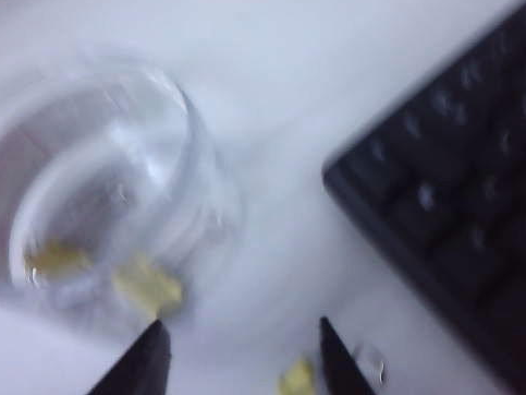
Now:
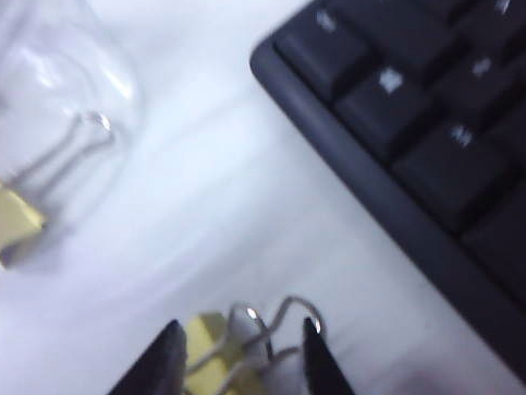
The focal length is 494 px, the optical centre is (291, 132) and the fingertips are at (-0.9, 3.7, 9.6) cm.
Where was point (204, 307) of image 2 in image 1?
[302, 351]
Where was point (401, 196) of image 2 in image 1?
[434, 279]
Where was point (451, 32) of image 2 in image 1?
[467, 164]
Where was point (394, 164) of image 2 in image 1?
[429, 256]
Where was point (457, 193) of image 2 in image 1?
[473, 279]
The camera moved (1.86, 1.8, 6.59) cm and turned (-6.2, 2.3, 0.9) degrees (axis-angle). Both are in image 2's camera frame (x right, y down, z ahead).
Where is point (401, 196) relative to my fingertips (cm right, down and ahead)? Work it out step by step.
Match in image 1: (434, 279)
Lens distortion: small, but the parallax is too slight for a reliable depth
Depth ≈ 12.5 cm
Right of the camera = (x - centre x) * depth / focal length = (401 - 291) * 12.5 / 494 = 2.8 cm
Down from the camera = (y - centre y) * depth / focal length = (196 - 132) * 12.5 / 494 = 1.6 cm
Offset = (right, down, depth) - fingertips = (2.8, 1.6, 12.5) - (-0.9, 3.7, 9.6) = (3.7, -2.1, 2.9) cm
Between the fingers? no
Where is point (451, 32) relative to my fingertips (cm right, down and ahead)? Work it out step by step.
Match in image 1: (467, 164)
Lens distortion: small
Without the rotation = (467, 164) rotated by (6.2, -2.3, -0.9) degrees = (445, 108)
Shift in y = 108 - 32 = 76 px
Pixels from centre = 108 - 132 = -24 px
Depth = (focal length * move down - pixels from centre * move ahead) / shift = (494 * 1.8 - (-24) * 6.59) / 76 = (889.2 - (-158.16)) / 76 = 1047.36 / 76 = 13.8 cm
Right of the camera = (x - centre x) * depth / focal length = (451 - 291) * 13.8 / 494 = 4.5 cm
Down from the camera = (y - centre y) * depth / focal length = (32 - 132) * 13.8 / 494 = -2.8 cm
Offset = (right, down, depth) - fingertips = (4.5, -2.8, 13.8) - (-0.9, 3.7, 9.6) = (5.4, -6.5, 4.2) cm
Between the fingers? no
